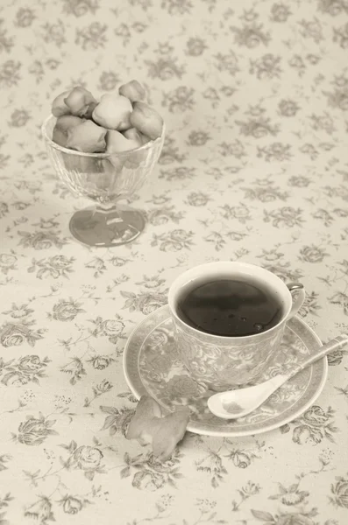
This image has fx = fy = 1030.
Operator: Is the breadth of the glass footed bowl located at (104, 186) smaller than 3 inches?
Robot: no
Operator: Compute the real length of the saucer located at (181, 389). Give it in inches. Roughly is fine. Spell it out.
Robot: five inches
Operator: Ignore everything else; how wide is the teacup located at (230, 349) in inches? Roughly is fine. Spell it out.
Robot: three inches
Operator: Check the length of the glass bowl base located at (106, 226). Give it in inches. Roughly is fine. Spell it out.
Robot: three inches
